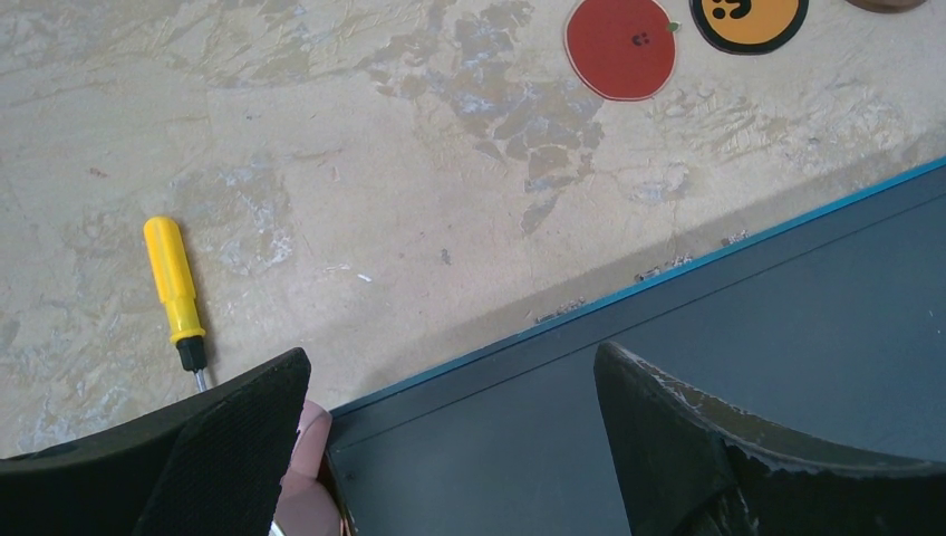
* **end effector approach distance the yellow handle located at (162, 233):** 13 centimetres
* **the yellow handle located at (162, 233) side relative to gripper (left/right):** Left
